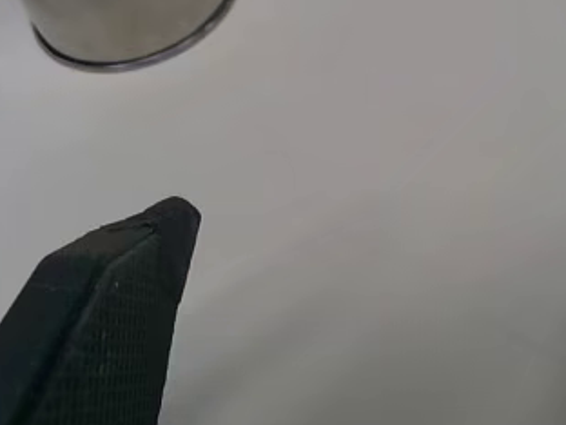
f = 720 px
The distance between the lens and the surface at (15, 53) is 210 millimetres.
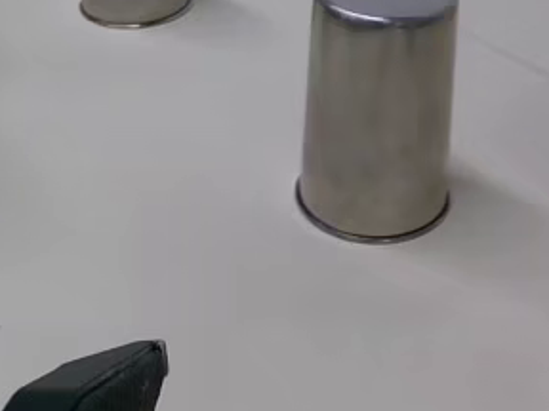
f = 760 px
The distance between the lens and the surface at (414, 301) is 246 millimetres.
